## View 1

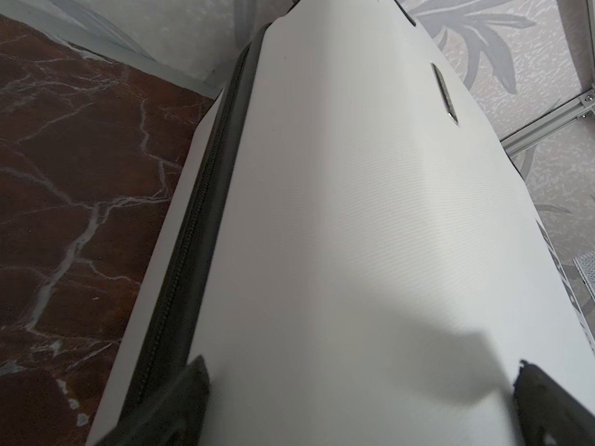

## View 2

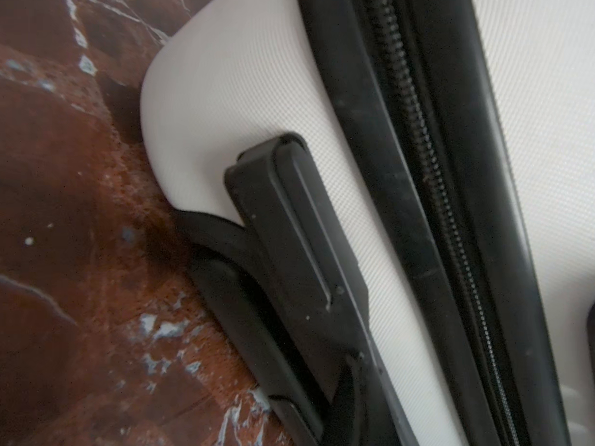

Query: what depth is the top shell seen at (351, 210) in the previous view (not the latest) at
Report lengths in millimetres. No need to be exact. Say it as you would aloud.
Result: One hundred millimetres.
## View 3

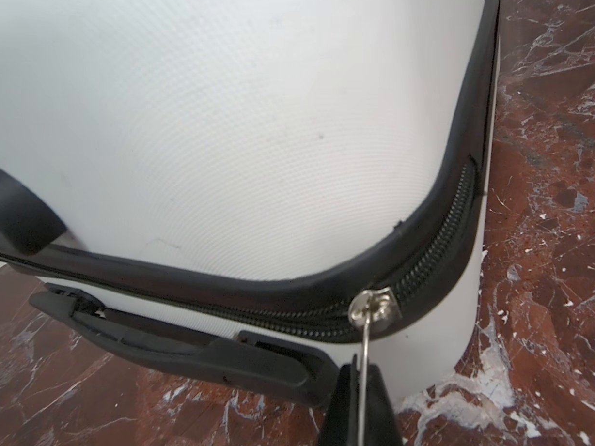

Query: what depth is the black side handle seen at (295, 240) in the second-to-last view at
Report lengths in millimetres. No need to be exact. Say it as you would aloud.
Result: Eighty-five millimetres.
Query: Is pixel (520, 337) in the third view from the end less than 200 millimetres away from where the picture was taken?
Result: Yep.
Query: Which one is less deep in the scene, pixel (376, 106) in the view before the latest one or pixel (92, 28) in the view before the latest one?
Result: Pixel (376, 106) in the view before the latest one.
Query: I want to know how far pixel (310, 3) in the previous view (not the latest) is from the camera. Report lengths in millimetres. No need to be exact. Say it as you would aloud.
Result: Seventy-four millimetres.
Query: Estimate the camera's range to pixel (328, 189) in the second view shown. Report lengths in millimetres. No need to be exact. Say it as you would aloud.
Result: Eighty-nine millimetres.
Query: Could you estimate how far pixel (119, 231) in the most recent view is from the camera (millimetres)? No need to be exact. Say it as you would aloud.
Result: One hundred seven millimetres.
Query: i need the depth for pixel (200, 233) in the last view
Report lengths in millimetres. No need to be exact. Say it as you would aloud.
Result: Ninety-two millimetres.
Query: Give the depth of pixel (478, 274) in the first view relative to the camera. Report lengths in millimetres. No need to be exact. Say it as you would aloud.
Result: One hundred five millimetres.
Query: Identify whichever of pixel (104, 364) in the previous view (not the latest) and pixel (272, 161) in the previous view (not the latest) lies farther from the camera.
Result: Pixel (104, 364) in the previous view (not the latest).
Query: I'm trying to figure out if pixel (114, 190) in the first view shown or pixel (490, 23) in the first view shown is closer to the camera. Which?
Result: Pixel (114, 190) in the first view shown.
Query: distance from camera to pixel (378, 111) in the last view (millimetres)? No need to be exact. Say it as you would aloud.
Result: Sixty-nine millimetres.
